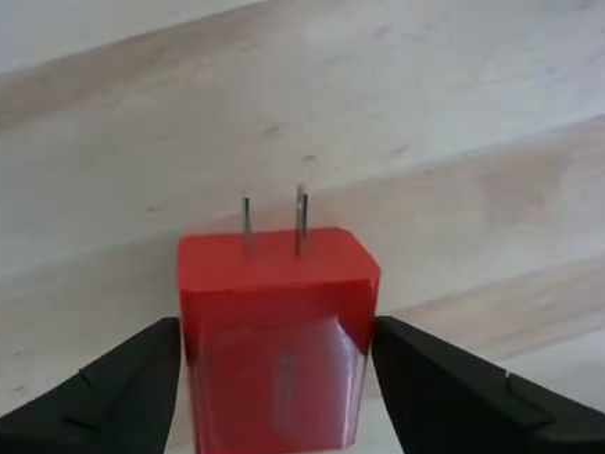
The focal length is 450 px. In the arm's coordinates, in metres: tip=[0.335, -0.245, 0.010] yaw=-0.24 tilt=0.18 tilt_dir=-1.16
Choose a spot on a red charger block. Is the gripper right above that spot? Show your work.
Red charger block: pixel (275, 347)
Spot straight below the gripper: (280, 333)
Error right in the picture ≈ -0.003 m
Error up in the picture ≈ 0.002 m
Picture right, in the arm's axes = (cos(yaw), sin(yaw)) = (cos(-0.24), sin(-0.24)) = (0.971, -0.238)
Picture up, in the arm's axes = (-sin(yaw), cos(yaw)) = (0.238, 0.971)
Move = error right · picture right + error up · picture up = -0.003 · (0.971, -0.238) + 0.002 · (0.238, 0.971) = (-0.002, 0.003) m
Target = tip + move = (0.335, -0.245) + (-0.002, 0.003) = (0.333, -0.242) m
Distance to move = √((-0.002)² + 0.003²) = 0.004 m
Lined up (within 0.02 m)? 0.004 < 0.02, so yes
